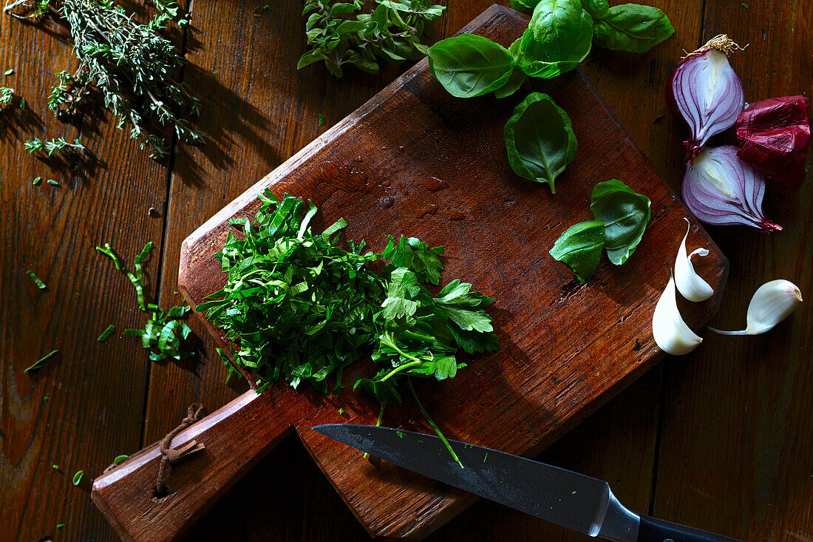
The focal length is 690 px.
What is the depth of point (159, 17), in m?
0.393
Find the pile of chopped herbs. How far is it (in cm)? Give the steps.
Pixel: (341, 305)
Edge pixels: (224, 270), (497, 344)
Size in pixels = √((497 - 224)² + (344 - 270)²) = 283 px
Physical size ≈ 13.9 cm
Depth = focal length × physical size / size in pixels = 690 × 13.9 / 283 = 33.9 cm
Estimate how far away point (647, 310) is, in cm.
35.2
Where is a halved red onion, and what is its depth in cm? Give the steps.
Pixel: (706, 93)
Edge pixels: (690, 161), (715, 38)
Size in pixels = √((715 - 690)² + (161 - 38)²) = 126 px
Physical size ≈ 6.8 cm
Depth = focal length × physical size / size in pixels = 690 × 6.8 / 126 = 37.2 cm
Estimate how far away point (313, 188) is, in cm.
35.9
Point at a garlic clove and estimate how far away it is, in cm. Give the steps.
Pixel: (769, 307)
Edge pixels: (722, 334), (797, 285)
Size in pixels = √((797 - 722)² + (334 - 285)²) = 90 px
Physical size ≈ 4.8 cm
Depth = focal length × physical size / size in pixels = 690 × 4.8 / 90 = 36.8 cm
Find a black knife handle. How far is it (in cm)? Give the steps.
Pixel: (674, 532)
Edge pixels: (638, 528), (738, 541)
Size in pixels = √((738 - 638)² + (541 - 528)²) = 101 px
Physical size ≈ 4.8 cm
Depth = focal length × physical size / size in pixels = 690 × 4.8 / 101 = 32.8 cm
